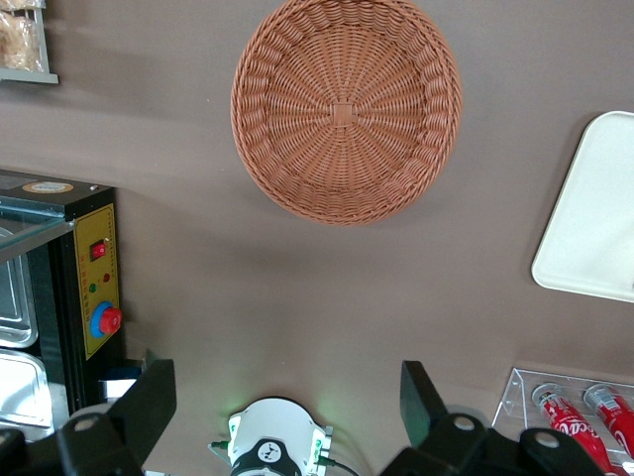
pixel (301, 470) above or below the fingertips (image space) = below
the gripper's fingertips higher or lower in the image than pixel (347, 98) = lower
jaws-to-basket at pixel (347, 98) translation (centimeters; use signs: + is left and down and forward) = [-5.2, -18.6, +39.2]
